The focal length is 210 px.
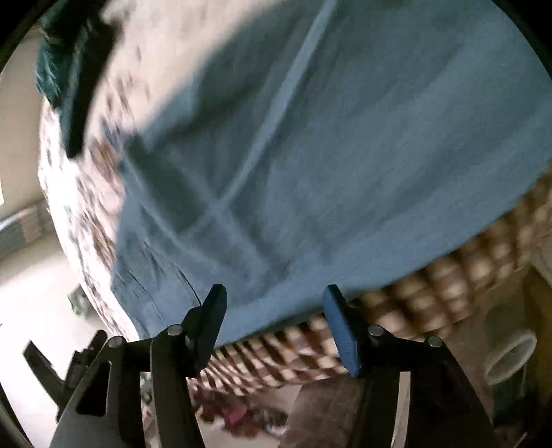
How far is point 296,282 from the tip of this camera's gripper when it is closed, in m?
0.024

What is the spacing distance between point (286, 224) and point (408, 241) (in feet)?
0.254

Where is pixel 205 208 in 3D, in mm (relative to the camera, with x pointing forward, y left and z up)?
(167, 56, 21)

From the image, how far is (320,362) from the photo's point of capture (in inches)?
6.56

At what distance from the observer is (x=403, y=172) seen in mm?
95

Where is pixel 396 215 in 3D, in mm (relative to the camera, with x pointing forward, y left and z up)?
(103, -68, 11)

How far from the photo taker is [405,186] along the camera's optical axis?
0.096m

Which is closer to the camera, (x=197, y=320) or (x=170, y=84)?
(x=197, y=320)

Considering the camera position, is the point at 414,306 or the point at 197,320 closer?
the point at 197,320

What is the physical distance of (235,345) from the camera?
0.676 ft

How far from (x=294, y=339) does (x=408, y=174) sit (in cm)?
15.5

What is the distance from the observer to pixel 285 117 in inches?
4.48

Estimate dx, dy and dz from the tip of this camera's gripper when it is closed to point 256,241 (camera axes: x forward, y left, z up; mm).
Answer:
(23, 14, 31)

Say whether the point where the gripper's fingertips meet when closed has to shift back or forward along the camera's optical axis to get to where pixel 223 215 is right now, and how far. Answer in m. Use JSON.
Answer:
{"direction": "forward", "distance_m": 0.031}

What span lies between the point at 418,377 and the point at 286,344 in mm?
140

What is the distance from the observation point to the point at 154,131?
0.551 feet

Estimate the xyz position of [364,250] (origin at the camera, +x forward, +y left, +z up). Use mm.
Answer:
(119, -54, -9)

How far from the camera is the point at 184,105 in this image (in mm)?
143

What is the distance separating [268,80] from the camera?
111mm

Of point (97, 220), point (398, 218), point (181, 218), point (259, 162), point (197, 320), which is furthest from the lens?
point (97, 220)

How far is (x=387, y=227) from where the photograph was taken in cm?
10.8

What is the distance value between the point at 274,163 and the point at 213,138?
0.188 ft

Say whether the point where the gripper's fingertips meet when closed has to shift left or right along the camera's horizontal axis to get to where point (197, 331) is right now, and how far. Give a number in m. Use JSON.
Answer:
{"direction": "left", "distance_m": 0.032}

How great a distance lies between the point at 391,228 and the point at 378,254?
0.057ft

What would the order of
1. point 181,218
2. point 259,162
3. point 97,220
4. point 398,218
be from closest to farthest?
point 398,218 → point 259,162 → point 181,218 → point 97,220

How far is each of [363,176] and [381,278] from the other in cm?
6.2

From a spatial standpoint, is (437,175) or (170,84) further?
(170,84)
